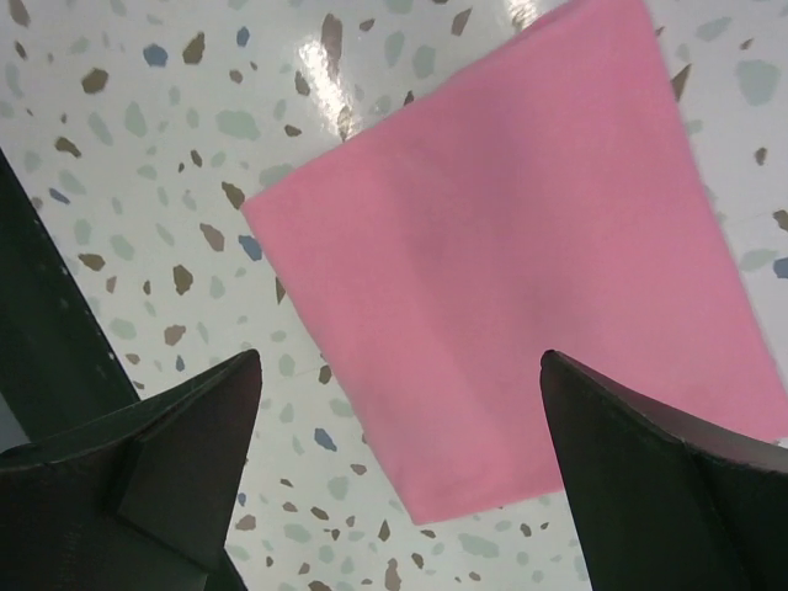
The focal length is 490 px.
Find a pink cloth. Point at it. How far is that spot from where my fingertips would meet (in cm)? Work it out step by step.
Where the fingertips would meet: at (399, 361), depth ≈ 14.9 cm
Pink cloth: at (521, 216), depth ≈ 25.8 cm
Forward = object depth − fingertip depth = 25.8 − 14.9 = 10.9 cm
Right of the fingertips ≈ 6.4 cm
Down from the fingertips ≈ -6.4 cm
Distance = √(forward² + right² + down²) = √(10.9² + 6.4² + (-6.4)²) = 14.2 cm
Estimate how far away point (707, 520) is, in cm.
6.8
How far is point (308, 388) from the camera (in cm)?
31.6
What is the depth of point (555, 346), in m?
0.273
